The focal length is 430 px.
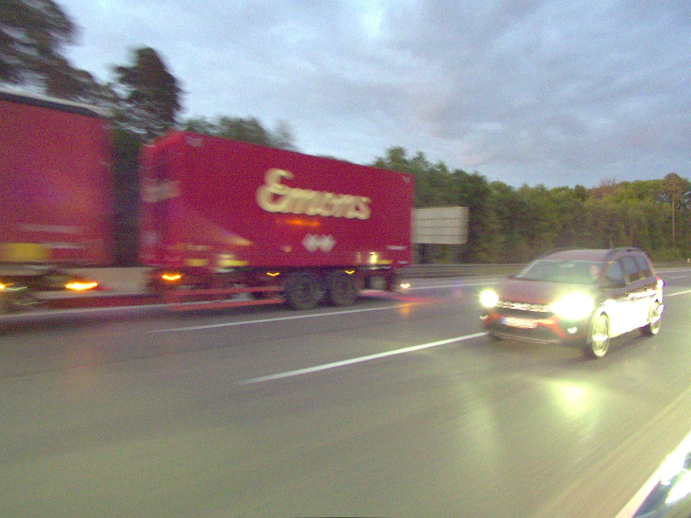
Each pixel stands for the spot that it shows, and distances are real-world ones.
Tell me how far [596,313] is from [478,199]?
62706mm

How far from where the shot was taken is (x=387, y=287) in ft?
44.2

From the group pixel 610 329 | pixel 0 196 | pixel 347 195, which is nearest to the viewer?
pixel 610 329

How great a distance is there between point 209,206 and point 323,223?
3.12 meters

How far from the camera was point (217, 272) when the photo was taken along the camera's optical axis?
10106 mm

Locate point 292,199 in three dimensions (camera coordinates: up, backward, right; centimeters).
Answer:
(143, -1070, -134)

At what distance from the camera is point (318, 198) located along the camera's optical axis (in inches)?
443

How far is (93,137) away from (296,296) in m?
5.88

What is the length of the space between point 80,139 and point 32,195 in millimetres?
1271

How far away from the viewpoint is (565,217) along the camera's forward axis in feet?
262

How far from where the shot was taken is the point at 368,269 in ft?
43.4

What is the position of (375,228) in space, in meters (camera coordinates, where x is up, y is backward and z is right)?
(0.85, -12.62, 0.89)

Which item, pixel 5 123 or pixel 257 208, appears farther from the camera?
pixel 257 208

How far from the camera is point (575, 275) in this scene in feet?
26.7

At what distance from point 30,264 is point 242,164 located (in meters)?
4.48

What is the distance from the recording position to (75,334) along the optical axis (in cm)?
747

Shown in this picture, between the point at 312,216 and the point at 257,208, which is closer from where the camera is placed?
the point at 257,208

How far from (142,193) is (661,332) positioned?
34.4 ft

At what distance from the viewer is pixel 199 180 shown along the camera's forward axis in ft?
31.0

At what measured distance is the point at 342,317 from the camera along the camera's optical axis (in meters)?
9.69

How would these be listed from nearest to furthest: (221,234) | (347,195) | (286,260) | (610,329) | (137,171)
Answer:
(610,329), (137,171), (221,234), (286,260), (347,195)

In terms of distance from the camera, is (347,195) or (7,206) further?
(347,195)

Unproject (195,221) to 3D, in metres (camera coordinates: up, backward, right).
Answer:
(0.81, -9.63, -3.38)
